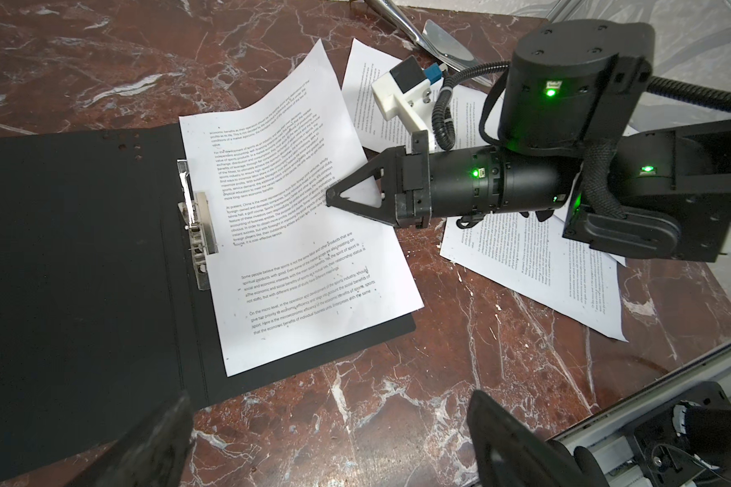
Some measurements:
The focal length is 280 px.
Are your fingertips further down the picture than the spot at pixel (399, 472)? no
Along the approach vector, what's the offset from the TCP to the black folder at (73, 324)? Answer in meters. 0.144 meters
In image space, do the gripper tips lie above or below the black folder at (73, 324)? below
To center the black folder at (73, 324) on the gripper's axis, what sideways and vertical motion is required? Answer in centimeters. 23.5 centimeters to the left / 8.8 centimeters down
